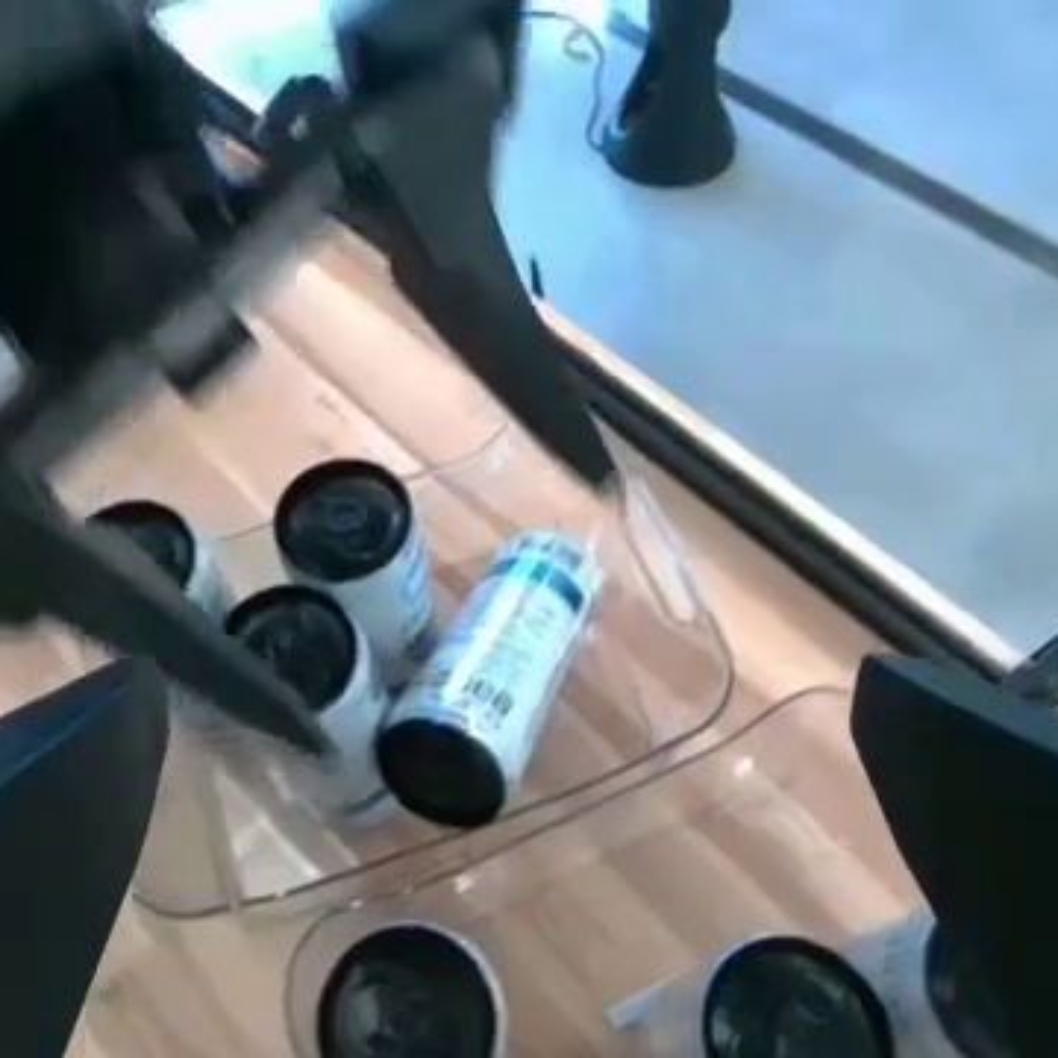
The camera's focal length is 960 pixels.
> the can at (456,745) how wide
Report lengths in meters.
0.053
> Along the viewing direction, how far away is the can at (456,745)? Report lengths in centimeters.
36.2
